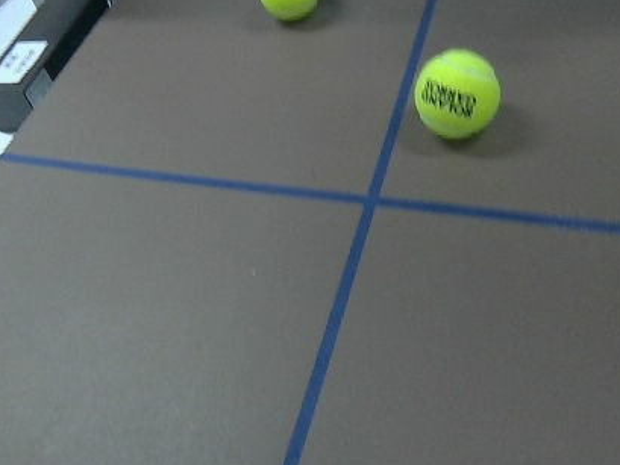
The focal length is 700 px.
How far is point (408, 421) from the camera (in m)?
0.447
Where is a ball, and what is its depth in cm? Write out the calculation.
Position in the image: (457, 87)
Endpoints: (438, 56), (476, 132)
Span in pixels = sqrt((476 - 438)^2 + (132 - 56)^2) = 85 px
Real span: about 6.9 cm
Distance from the camera = focal length * real span / span in pixels = 700 * 6.9 / 85 = 56.8 cm
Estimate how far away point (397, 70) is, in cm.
67.9
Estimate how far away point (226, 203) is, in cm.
60.9
